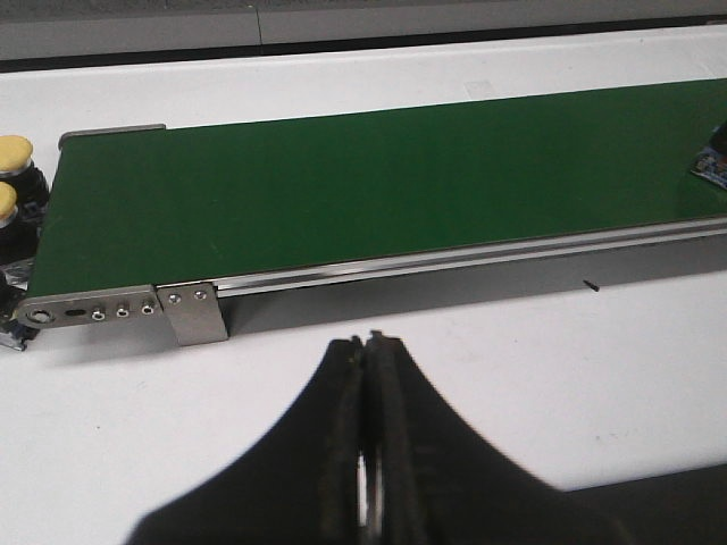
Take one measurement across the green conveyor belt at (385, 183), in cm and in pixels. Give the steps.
Physical span ≈ 47.4 cm
Edges: (48, 217), (697, 152)
Span in pixels = √((697 − 48)² + (217 − 152)²) = 652 px
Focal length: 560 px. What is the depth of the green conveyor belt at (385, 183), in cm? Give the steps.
Depth = focal length × physical span / span in pixels = 560 × 47.4 / 652 = 40.7 cm
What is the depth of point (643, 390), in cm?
38.4
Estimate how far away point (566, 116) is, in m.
0.457
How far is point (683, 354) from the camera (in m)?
0.401
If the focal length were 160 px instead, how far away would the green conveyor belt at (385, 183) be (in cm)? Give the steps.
Depth = focal length × physical span / span in pixels = 160 × 47.4 / 652 = 11.6 cm
